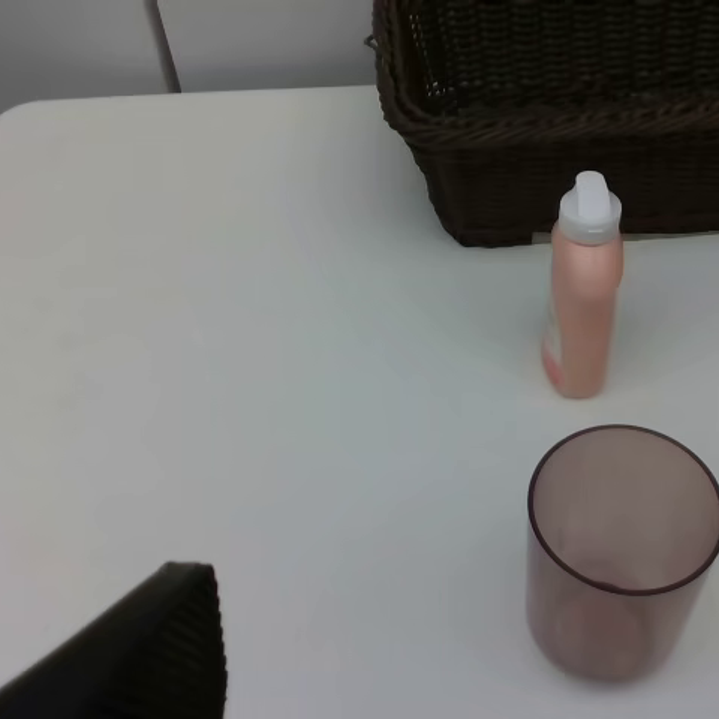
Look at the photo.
> If this photo were rotated 90 degrees counterclockwise, would the cup end up nearer the top or bottom?
top
> If you swept your gaze across the photo from one side edge to the other, which edge, left or right, should you start from to reach the pink bottle located at 586,240 as late as possible?
left
